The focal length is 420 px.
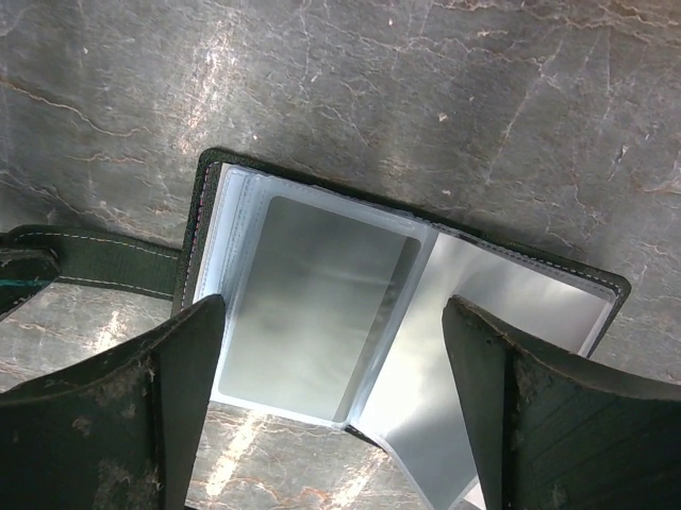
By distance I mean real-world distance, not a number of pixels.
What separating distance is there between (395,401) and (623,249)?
0.350 feet

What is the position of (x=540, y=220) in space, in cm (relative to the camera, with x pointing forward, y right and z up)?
(15.4, 7.5, 1.3)

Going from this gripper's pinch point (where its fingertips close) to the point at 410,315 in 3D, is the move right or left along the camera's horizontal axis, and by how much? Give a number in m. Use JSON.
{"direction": "right", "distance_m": 0.029}

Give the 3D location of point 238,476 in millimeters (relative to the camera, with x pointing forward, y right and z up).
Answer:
(201, -49, -107)

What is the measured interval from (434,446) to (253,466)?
9.0cm

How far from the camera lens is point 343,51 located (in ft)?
0.432

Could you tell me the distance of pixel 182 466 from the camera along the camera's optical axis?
109 millimetres

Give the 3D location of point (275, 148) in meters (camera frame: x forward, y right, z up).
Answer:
(0.143, -0.022, 0.037)

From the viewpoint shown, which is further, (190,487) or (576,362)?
(190,487)

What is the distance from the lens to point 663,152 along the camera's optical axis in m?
0.145

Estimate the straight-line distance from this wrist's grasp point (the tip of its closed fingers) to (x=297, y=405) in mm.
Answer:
49

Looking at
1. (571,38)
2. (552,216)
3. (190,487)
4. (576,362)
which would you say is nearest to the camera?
(576,362)

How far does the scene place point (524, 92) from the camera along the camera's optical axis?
0.137 metres

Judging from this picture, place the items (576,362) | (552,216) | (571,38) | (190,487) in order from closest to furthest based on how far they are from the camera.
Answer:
1. (576,362)
2. (571,38)
3. (552,216)
4. (190,487)

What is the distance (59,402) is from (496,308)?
133mm

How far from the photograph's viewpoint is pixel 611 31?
0.130 metres

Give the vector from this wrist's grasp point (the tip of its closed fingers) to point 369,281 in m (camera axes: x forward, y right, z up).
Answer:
(0.000, 0.013, 0.009)

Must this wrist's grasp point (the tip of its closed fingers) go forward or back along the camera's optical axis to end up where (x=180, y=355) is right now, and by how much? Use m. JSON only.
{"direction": "back", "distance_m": 0.042}

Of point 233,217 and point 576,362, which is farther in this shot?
point 233,217

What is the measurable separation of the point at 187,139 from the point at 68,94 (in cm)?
4.0

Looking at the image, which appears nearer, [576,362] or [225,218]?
[576,362]

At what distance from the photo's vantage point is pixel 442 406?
0.161m

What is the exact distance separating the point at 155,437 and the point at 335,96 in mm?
111

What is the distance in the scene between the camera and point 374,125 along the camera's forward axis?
0.140m

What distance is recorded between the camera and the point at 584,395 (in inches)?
2.60

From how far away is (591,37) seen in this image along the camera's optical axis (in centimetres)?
13.1
